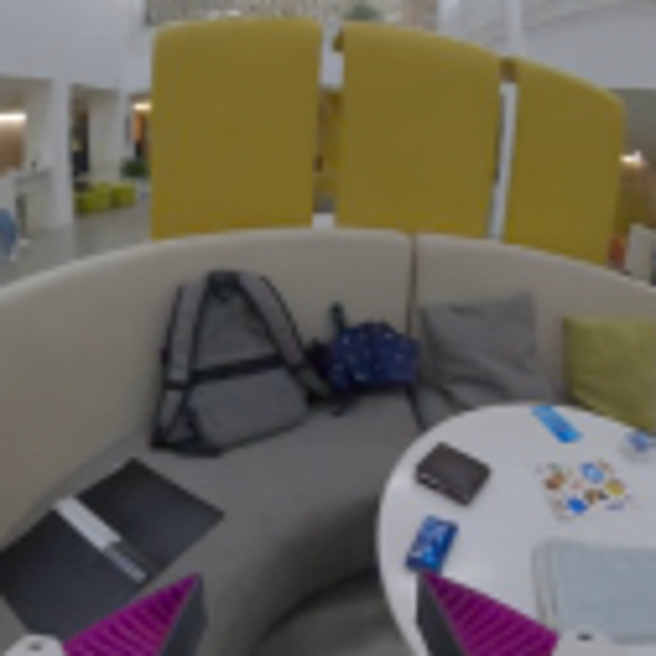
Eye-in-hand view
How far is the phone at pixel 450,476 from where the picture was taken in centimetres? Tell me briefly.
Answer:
Looks like 71.2 centimetres.
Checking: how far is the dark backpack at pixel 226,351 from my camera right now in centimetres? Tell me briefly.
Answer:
The dark backpack at pixel 226,351 sits about 119.7 centimetres away.
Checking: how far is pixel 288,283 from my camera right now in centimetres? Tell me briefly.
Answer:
Roughly 139.7 centimetres.
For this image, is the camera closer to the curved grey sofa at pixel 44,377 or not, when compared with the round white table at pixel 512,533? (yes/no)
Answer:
No
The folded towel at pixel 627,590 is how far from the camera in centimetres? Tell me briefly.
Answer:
Approximately 48.4 centimetres.
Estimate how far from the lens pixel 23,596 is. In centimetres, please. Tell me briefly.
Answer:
Estimated at 61.5 centimetres.
